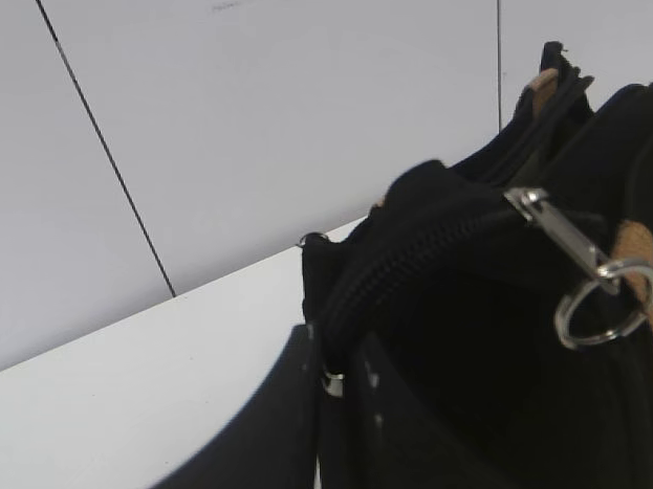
<question>Quick one: depth of the point at (425,149) (inches)? A rough figure will do.</question>
<answer>26 inches</answer>
<question>Quick one: depth of the point at (160,328) (inches)? A rough figure will do.</question>
<answer>21 inches</answer>
<question>Quick one: depth of the point at (441,61) (inches)? A rough figure will do.</question>
<answer>24 inches</answer>
<question>Quick one: depth of the point at (267,15) (inches)? A rough figure will do.</question>
<answer>19 inches</answer>
<question>Quick one: depth of the point at (29,22) (inches)? A rough figure will do.</question>
<answer>16 inches</answer>
